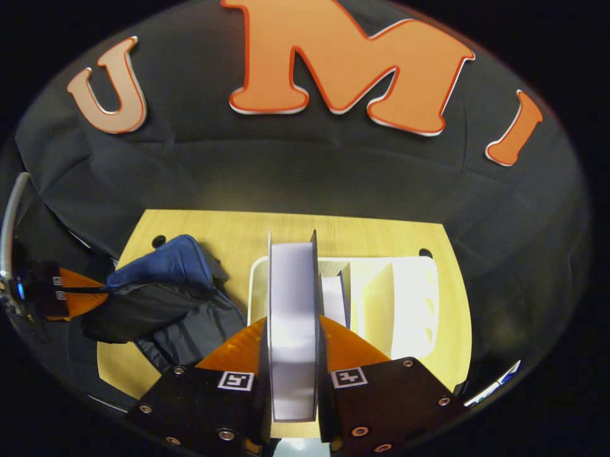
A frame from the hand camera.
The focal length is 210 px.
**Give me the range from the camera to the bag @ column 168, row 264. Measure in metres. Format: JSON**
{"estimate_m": 0.376}

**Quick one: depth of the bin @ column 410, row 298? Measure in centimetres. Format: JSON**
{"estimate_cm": 32.7}

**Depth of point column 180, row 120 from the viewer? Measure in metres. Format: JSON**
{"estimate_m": 0.291}

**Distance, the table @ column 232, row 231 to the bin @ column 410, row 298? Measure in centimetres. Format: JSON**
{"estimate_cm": 48.6}

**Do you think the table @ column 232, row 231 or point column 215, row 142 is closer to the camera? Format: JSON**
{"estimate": "point column 215, row 142"}

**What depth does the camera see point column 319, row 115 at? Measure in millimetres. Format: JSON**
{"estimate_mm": 305}

